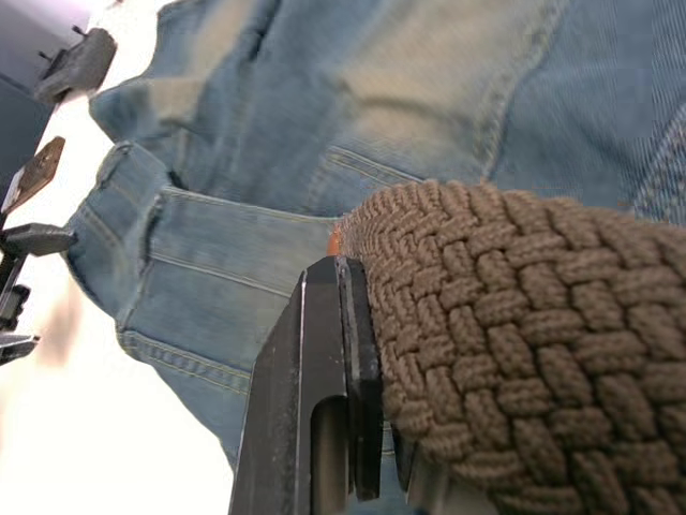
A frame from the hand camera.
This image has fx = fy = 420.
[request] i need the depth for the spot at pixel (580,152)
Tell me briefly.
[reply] Roughly 0.157m from the viewpoint.
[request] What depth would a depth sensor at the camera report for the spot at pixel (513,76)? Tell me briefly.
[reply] Around 0.186m.
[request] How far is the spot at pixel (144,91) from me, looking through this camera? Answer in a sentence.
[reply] It's roughly 0.404m from the lens.
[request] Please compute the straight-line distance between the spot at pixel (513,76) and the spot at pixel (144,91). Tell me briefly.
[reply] Just about 0.355m.
